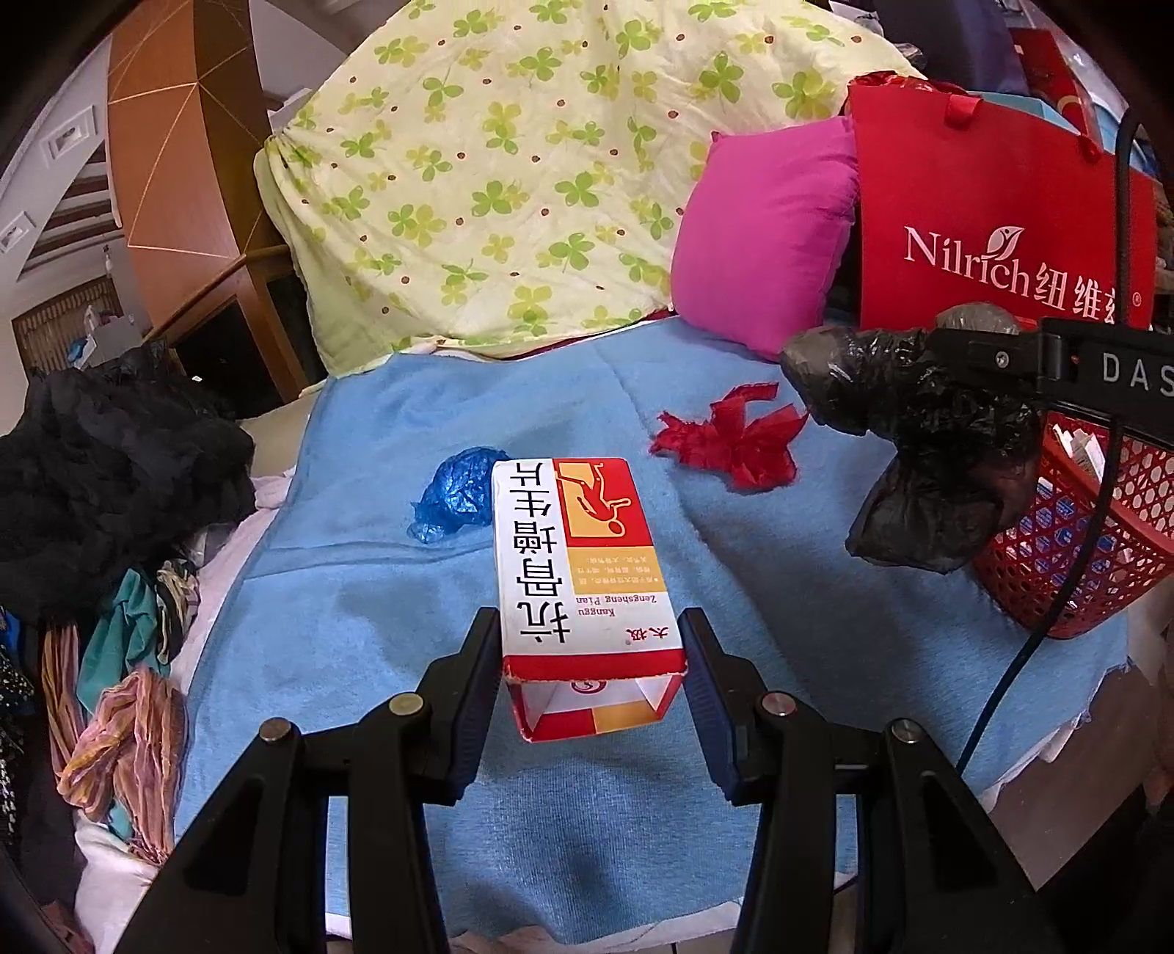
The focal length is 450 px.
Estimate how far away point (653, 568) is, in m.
0.123
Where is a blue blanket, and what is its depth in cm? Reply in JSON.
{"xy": [368, 588], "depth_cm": 36.3}
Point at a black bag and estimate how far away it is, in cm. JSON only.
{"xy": [931, 470], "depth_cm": 12.9}
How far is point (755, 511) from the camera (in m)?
0.318
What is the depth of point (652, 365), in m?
0.575
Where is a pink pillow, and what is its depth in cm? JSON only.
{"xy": [763, 234], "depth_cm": 44.7}
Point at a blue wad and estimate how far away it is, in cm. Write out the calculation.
Pixel: (455, 497)
Edges: (445, 538), (472, 447)
Size in pixels = sqrt((472 - 445)^2 + (538 - 447)^2) = 95 px
Real size ≈ 8.0 cm
Depth = focal length * real size / size in pixels = 450 * 8.0 / 95 = 37.9 cm
